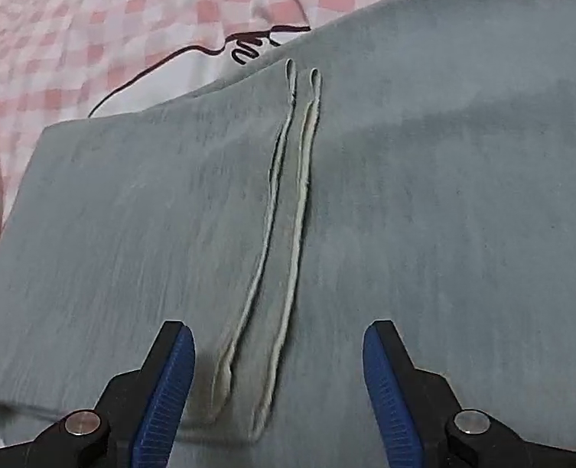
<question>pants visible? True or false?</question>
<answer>True</answer>
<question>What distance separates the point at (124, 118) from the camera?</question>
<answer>Around 0.215m</answer>
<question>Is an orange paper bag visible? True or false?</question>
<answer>False</answer>
